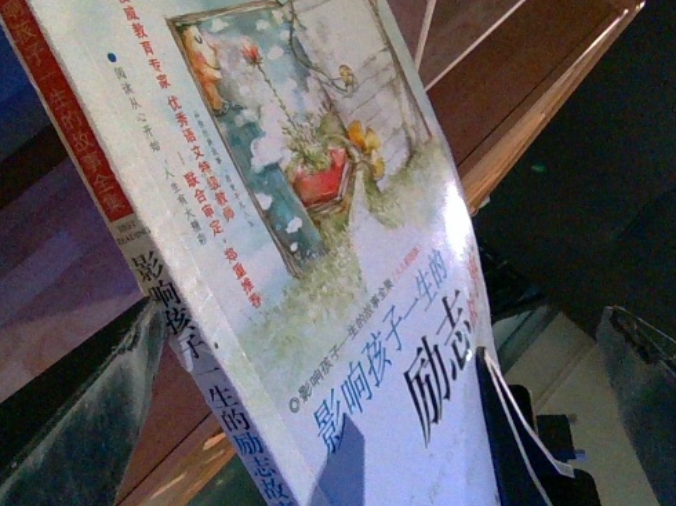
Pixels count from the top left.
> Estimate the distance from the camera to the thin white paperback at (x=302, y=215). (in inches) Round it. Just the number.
6
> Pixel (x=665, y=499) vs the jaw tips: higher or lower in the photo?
lower
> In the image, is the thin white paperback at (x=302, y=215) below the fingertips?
no
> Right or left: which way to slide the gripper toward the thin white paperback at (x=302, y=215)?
left
